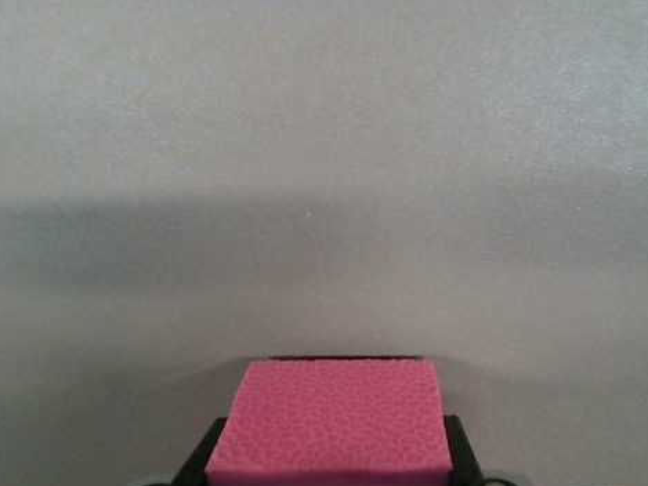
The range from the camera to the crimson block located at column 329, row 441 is 13.7 cm.
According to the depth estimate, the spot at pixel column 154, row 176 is 18.4 cm from the camera.
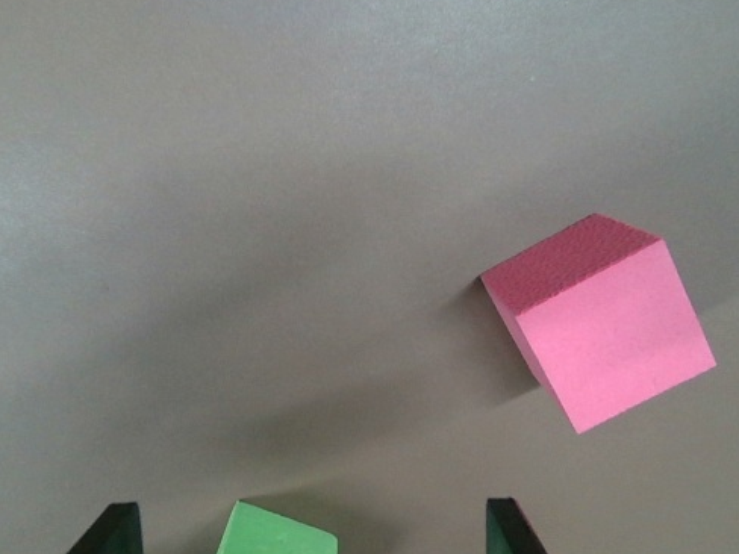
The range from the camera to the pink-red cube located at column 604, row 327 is 22.1 cm.
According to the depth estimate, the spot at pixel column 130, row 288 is 27.1 cm from the camera.
